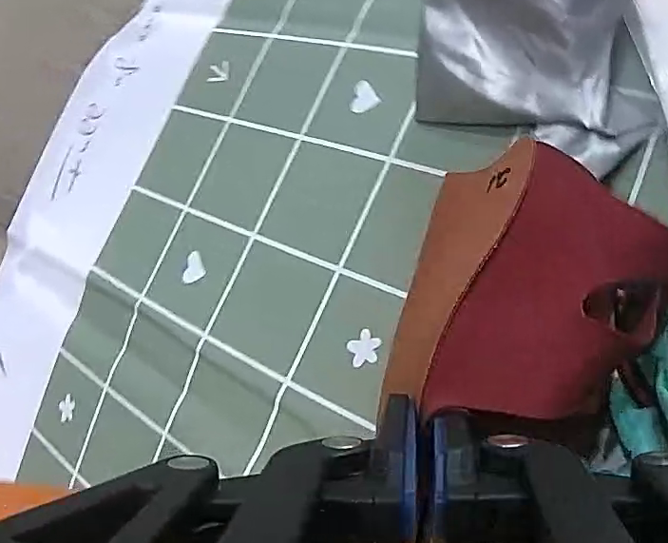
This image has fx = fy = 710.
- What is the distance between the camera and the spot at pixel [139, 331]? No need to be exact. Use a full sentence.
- The spot at pixel [139, 331] sits 0.31m from the camera.
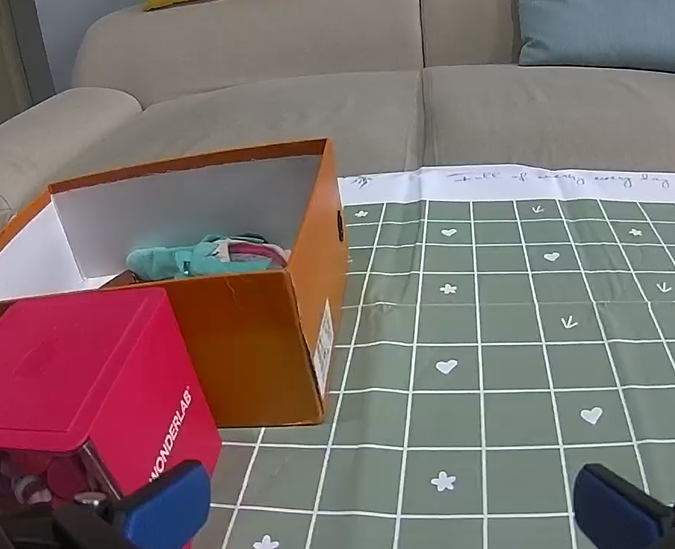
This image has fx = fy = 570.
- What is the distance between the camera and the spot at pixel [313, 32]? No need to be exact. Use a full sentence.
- The spot at pixel [313, 32] sits 1.24m from the camera.
